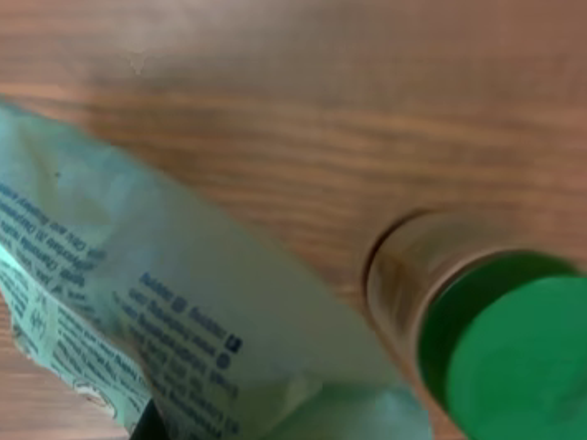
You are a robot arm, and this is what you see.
Depth reading at point 119,15, in centimeters? Roughly is fine. Return JSON. -> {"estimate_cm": 20}
How far would I have to move to get from point 465,186 to point 200,76 in a straight line, in centimeters? Roughly is fine. Return JSON. -> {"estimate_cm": 12}
From where this photo was taken, how far away is point 189,341, in centimeters? Roughly is fine. Return JSON. -> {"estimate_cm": 7}
Which of point 566,354 and point 465,186 is the camera farther from? Return JSON. -> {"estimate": "point 465,186"}
How far does the camera sit from point 488,136, in centimeters? Roughly is fine. Return JSON. -> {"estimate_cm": 24}
